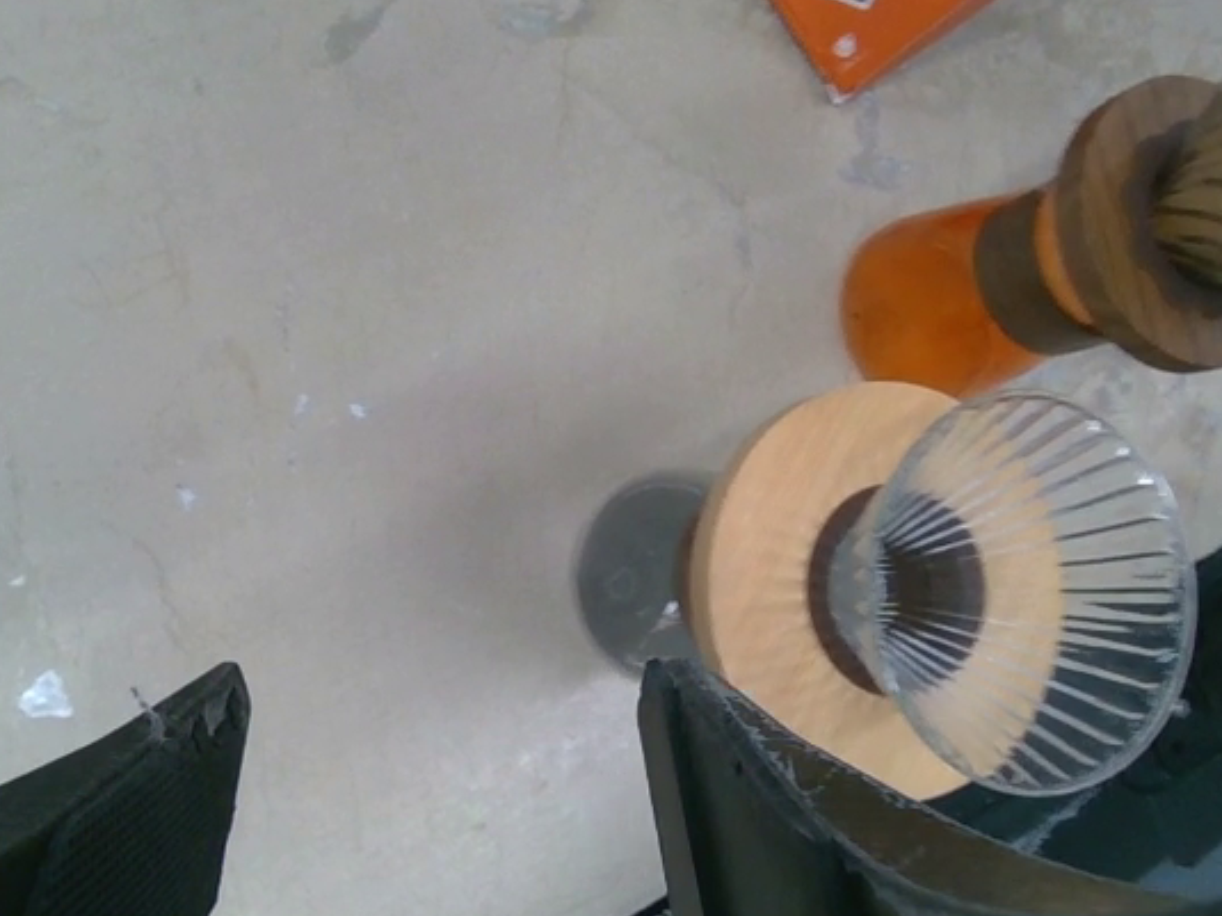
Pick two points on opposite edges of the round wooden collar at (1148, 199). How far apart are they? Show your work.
Physical size ~ 9.3 cm
Edges: (1116, 97), (1202, 369)
Size in the image = sqrt((1202 - 1116)**2 + (369 - 97)**2) = 285 px
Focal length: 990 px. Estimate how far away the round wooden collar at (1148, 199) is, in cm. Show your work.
Depth = focal length * physical size / size in the image = 990 * 9.3 / 285 = 32.3 cm
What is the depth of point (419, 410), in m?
0.39
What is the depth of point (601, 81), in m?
0.42
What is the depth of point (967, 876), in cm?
7.2
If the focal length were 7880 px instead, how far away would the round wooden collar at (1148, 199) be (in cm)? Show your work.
Depth = focal length * physical size / size in the image = 7880 * 9.3 / 285 = 257.1 cm
